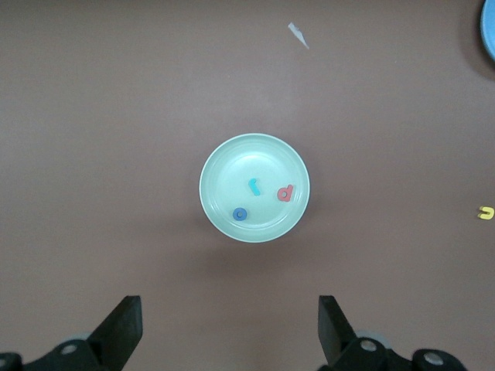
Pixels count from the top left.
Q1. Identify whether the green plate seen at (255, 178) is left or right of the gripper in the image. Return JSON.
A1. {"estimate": "right"}

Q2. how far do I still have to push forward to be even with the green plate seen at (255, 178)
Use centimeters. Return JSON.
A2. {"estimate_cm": 39.4}

